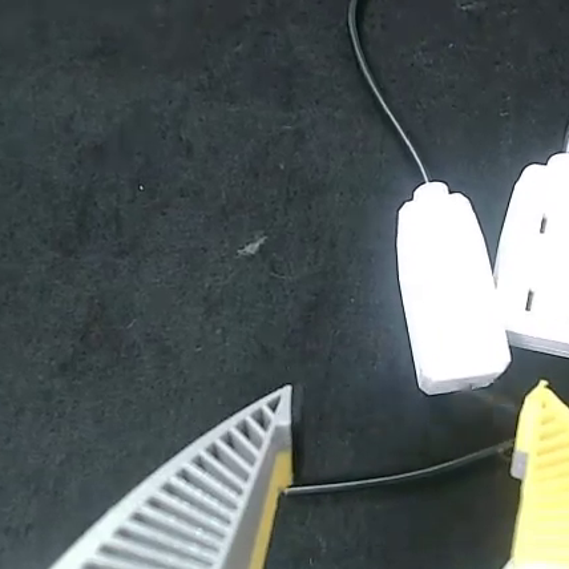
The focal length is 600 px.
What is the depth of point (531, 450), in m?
0.11
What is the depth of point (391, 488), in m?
0.16
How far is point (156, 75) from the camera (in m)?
0.19
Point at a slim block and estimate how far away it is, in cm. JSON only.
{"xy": [451, 306], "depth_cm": 14.5}
